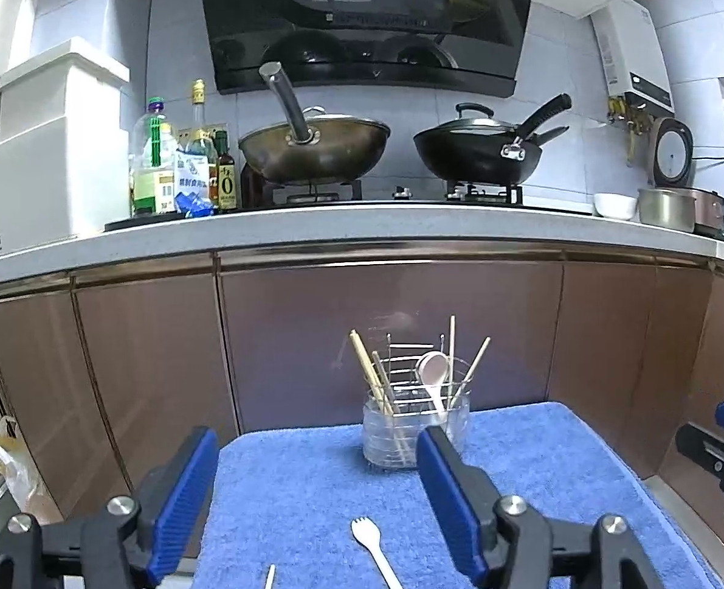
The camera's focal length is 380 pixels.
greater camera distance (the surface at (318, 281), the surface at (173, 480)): surface at (318, 281)
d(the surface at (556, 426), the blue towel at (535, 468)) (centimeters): 12.4
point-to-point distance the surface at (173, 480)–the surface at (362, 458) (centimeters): 46.0
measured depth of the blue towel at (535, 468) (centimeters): 44.5
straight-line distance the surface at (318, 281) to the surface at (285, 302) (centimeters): 5.7
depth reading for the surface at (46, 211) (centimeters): 43.0
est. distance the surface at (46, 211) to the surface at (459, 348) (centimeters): 71.1
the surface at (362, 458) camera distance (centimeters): 49.5
